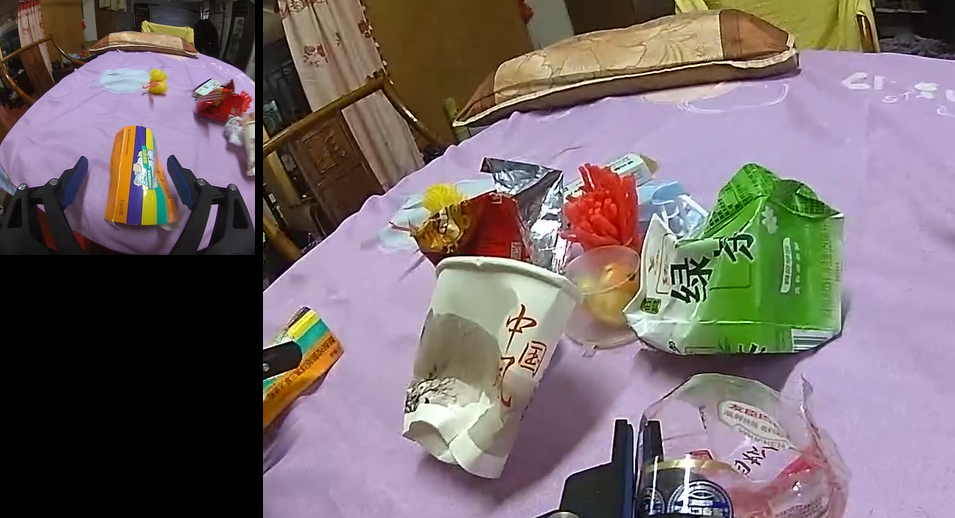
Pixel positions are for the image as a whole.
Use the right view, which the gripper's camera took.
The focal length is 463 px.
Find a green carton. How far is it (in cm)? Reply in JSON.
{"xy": [747, 273], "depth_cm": 17.7}
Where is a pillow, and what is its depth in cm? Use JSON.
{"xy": [628, 58], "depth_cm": 65.1}
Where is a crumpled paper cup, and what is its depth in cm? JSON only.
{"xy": [486, 356], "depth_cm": 17.7}
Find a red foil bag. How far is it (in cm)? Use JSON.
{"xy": [493, 226], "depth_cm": 26.6}
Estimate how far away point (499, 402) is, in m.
0.168
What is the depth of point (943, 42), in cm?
216.2
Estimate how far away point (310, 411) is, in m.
0.244
